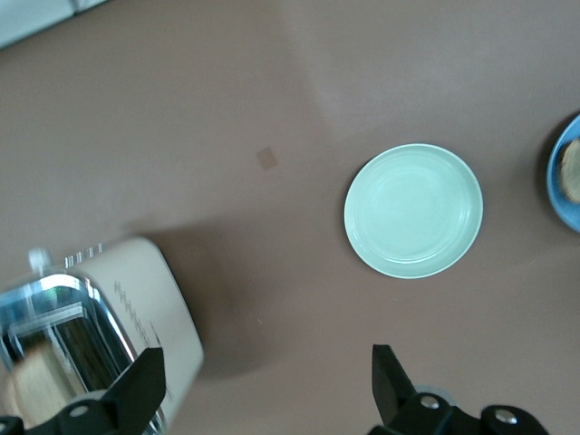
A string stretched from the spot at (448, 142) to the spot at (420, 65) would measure 0.115 metres.
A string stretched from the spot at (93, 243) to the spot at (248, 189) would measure 0.271 metres.
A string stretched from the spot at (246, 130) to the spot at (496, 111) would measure 0.360 metres.
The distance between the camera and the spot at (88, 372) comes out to 0.414 metres.
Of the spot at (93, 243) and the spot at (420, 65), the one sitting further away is the spot at (93, 243).
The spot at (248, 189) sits 0.537 metres from the camera.
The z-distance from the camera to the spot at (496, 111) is 0.496 metres.
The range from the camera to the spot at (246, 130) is 0.519 metres.
